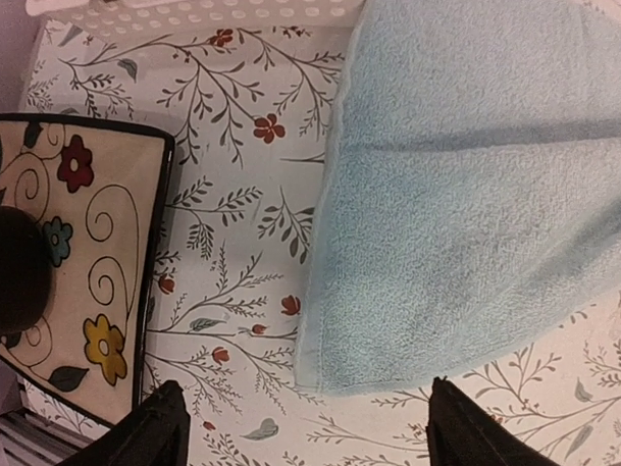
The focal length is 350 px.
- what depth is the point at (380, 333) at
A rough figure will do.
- Its depth is about 19 cm.
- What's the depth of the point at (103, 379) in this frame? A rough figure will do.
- Close to 20 cm.
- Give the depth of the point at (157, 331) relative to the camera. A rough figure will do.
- I'd say 21 cm.
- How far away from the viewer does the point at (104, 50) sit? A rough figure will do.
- It's about 21 cm away.
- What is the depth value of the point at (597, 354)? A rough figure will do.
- About 18 cm.
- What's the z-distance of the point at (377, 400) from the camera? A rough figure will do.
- The depth is 20 cm.
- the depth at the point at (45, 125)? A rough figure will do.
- Its depth is about 20 cm.
